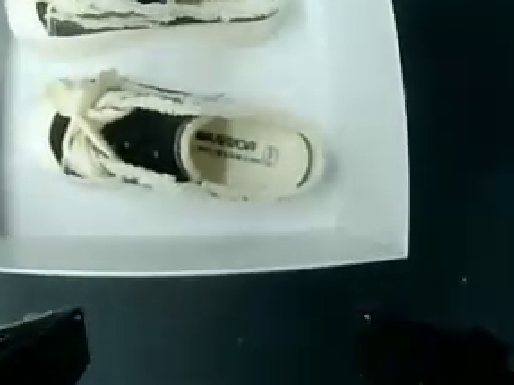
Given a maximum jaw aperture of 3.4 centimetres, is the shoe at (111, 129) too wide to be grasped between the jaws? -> Yep.
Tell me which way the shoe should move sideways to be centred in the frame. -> Right.
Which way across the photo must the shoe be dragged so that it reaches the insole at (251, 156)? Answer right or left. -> Right.
